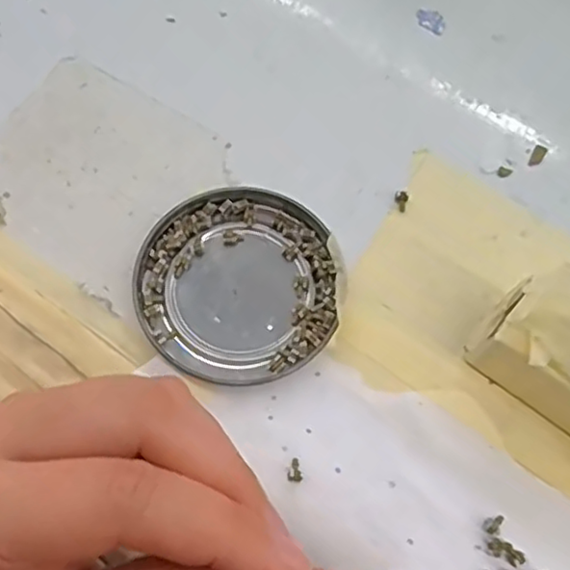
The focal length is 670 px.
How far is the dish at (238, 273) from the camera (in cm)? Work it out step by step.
Edge pixels: (131, 285), (345, 285)
Real size ≈ 8.3 cm
Size in the image = 345 − 131 = 214 px
Distance = focal length × real size ÷ size in the image = 670 × 8.3 ÷ 214 = 26.0 cm
